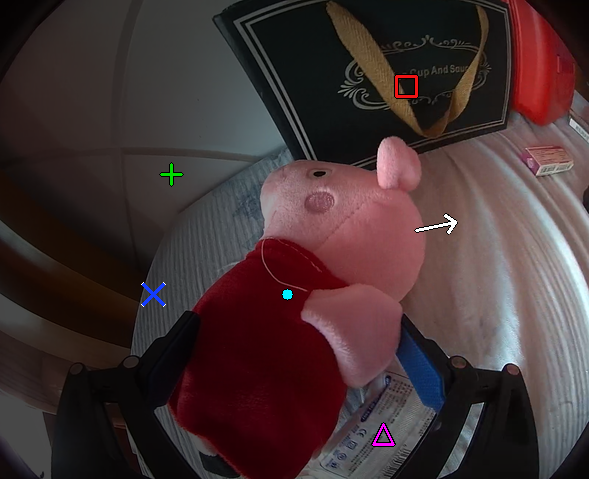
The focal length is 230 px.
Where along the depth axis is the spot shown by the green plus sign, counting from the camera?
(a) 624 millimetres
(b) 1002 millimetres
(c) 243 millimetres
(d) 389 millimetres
c
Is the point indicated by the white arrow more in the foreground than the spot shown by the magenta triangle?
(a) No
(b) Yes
a
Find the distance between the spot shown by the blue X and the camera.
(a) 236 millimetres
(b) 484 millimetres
a
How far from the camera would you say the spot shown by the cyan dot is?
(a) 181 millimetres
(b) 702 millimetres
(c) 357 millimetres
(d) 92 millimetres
d
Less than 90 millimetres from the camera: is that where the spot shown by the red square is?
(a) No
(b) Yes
a
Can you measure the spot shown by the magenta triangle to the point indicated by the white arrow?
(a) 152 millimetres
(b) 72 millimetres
a
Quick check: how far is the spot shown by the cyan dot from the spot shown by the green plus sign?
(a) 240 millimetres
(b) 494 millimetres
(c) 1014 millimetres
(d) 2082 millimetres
a
